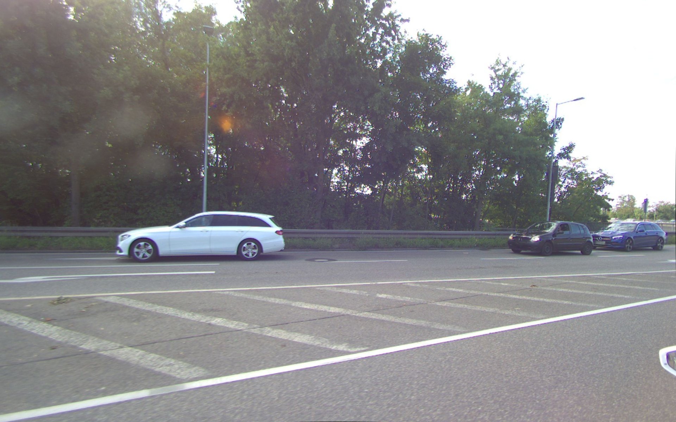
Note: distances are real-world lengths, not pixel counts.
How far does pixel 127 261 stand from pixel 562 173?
1127 inches

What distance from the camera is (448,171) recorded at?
2816 centimetres

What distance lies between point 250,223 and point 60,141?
37.7 ft

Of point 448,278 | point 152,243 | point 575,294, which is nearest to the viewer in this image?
point 575,294

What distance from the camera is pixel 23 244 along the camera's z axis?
1167 centimetres

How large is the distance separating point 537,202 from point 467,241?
648 inches

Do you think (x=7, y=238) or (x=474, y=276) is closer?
(x=474, y=276)

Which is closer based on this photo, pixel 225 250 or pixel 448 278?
pixel 448 278

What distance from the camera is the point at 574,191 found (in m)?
30.8

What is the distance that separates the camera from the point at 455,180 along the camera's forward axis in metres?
24.6

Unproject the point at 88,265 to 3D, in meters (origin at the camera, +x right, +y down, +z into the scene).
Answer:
(-6.21, 1.24, 8.55)

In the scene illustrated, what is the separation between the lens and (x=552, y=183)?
1088 inches

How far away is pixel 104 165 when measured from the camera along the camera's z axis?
1645cm

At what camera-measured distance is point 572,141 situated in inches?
971

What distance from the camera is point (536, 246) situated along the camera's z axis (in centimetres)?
1419

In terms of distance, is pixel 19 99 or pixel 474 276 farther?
pixel 19 99

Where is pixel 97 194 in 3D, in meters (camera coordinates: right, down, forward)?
(-12.40, -0.92, 17.68)

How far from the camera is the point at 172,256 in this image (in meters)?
10.4

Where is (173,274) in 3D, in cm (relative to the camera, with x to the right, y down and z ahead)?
(-366, 129, 761)

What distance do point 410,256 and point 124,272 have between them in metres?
8.11

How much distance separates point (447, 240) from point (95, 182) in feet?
59.1

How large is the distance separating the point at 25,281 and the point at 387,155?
43.9 feet

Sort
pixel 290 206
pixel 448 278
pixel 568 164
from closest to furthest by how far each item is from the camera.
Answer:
pixel 448 278 → pixel 290 206 → pixel 568 164
